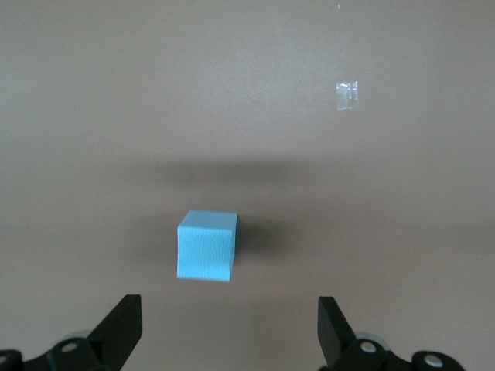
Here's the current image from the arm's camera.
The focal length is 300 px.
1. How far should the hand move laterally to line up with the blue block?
3.8 cm left, approximately.
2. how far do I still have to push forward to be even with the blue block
16.0 cm along the approach axis.
